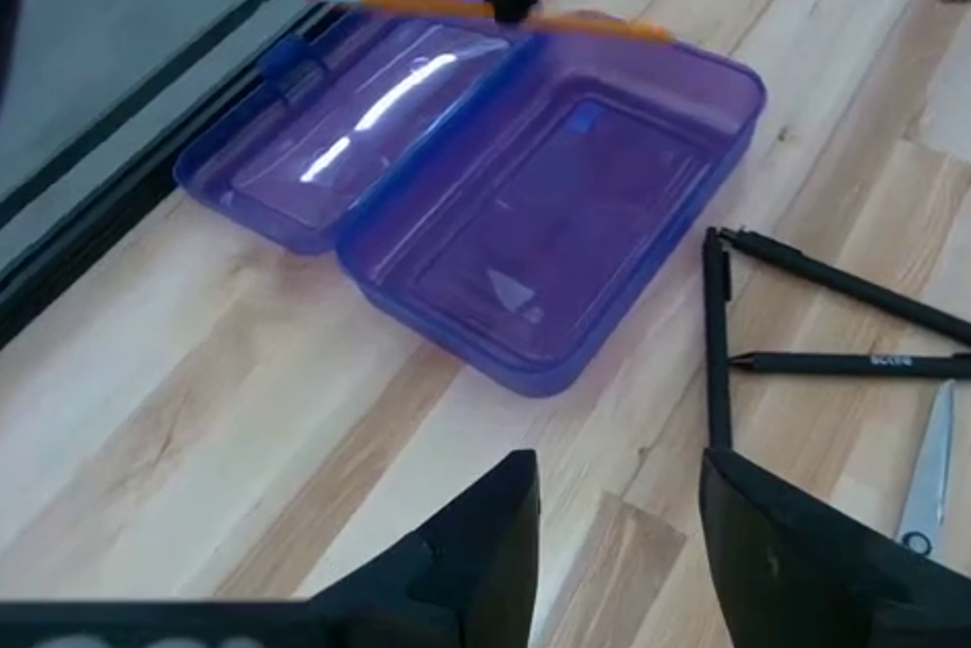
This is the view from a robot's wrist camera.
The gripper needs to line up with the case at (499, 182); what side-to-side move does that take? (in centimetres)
Left by 4.8 centimetres
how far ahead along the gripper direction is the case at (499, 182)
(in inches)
Around 11.5 inches
